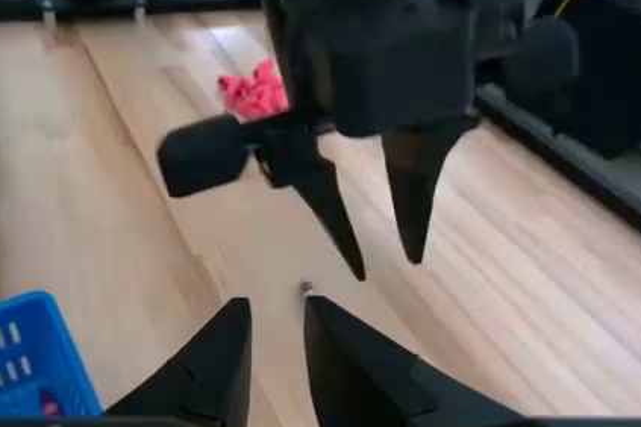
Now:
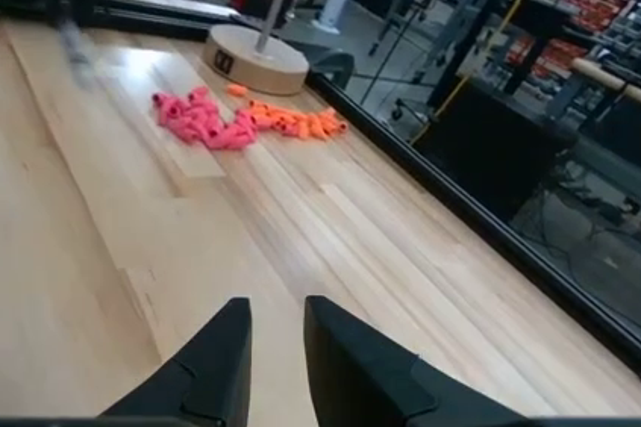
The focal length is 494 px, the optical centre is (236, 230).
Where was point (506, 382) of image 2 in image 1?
[590, 341]
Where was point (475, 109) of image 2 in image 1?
[593, 17]
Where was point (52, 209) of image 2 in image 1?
[134, 206]
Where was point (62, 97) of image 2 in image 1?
[136, 94]
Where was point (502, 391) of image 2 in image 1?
[584, 351]
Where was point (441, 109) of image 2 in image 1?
[551, 21]
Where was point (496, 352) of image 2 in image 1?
[580, 310]
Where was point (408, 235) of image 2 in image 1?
[486, 192]
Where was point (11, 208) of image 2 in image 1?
[100, 208]
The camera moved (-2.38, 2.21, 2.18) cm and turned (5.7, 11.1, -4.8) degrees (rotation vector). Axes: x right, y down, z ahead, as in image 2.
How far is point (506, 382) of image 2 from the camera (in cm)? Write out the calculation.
Match in image 1: (590, 341)
Lens distortion: small
Corrected for the turn = (590, 341) rotated by (-5.7, -11.1, 4.8) degrees = (458, 403)
Shift in x = 458 − 506 = -48 px
Pixels from centre = 458 − 236 = 222 px
Depth = (focal length × move right − pixels from centre × move ahead) ÷ shift = (494 × (-2.38) − 222 × 2.18) ÷ (-48) = (-1175.72 − 483.96) ÷ (-48) = -1659.68 ÷ (-48) = 34.6 cm
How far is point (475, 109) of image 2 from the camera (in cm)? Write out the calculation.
Match in image 1: (593, 17)
Lens distortion: small
Corrected for the turn = (593, 17) rotated by (-5.7, -11.1, 4.8) degrees = (467, 115)
Shift in x = 467 − 475 = -8 px, too small to triangulate
Estimated depth ≈ 230.1 cm
